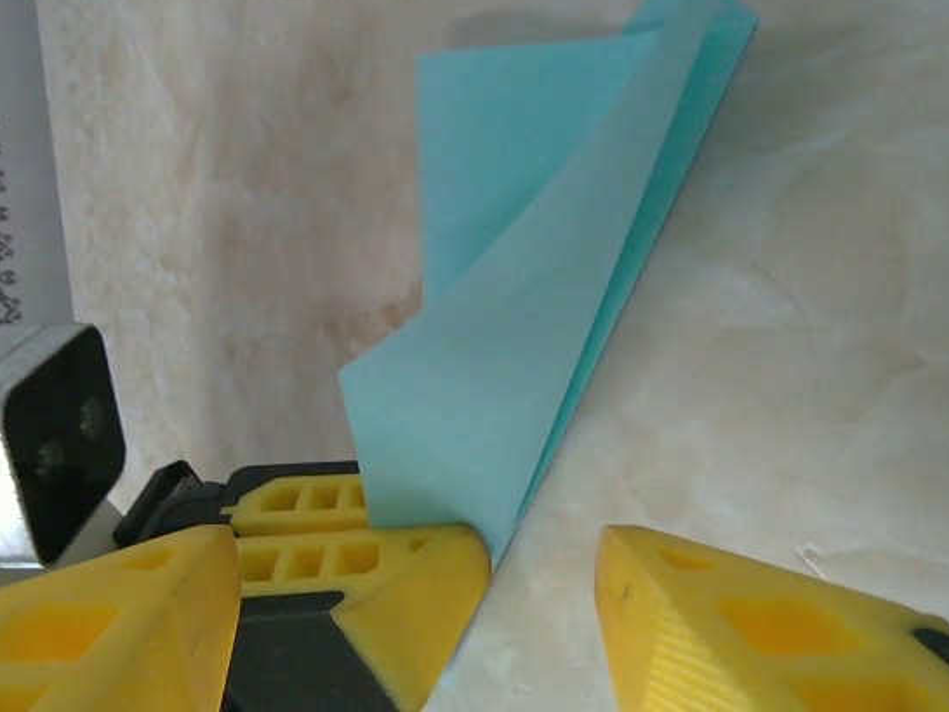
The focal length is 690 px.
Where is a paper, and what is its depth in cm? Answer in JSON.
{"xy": [546, 278], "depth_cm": 13.5}
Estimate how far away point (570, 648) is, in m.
0.16
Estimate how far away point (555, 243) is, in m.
0.13
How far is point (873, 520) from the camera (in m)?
0.10
